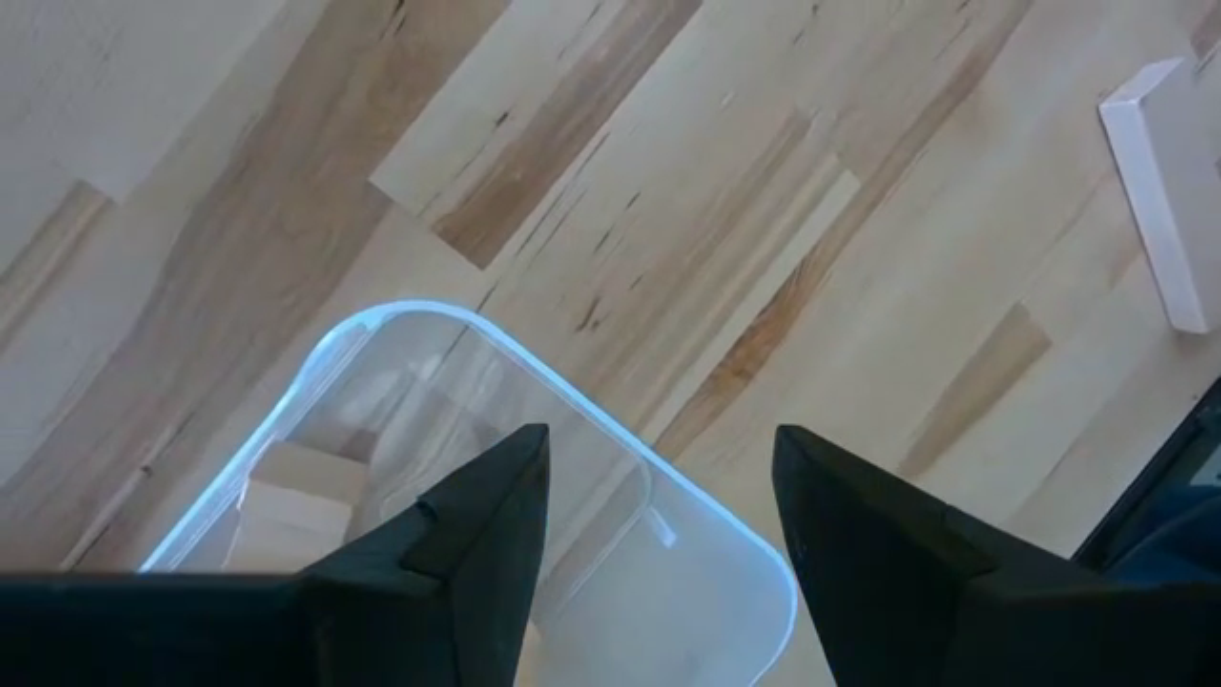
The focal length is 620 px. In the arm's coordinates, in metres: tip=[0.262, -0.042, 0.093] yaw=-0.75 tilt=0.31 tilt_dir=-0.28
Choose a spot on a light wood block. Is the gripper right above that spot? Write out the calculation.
Light wood block: pixel (1155, 107)
Going straight down, the gripper lands at: (557, 341)
Offset right in the picture: about 0.240 m
Offset up in the picture: about 0.084 m
Picture right, in the arm's axes = (cos(yaw), sin(yaw)) = (cos(-0.75), sin(-0.75)) = (0.732, -0.682)
Picture up, in the arm's axes = (-sin(yaw), cos(yaw)) = (0.682, 0.732)
Move = offset right * picture right + offset up * picture up = 0.240 * (0.732, -0.682) + 0.084 * (0.682, 0.732) = (0.233, -0.102) m
Target = tip + move = (0.262, -0.042) + (0.233, -0.102) = (0.495, -0.144) m
Length of the move = sqrt(0.233^2 + (-0.102)^2) = 0.254 m
Lined up (within 0.02 m)? 0.254 >= 0.02, so no
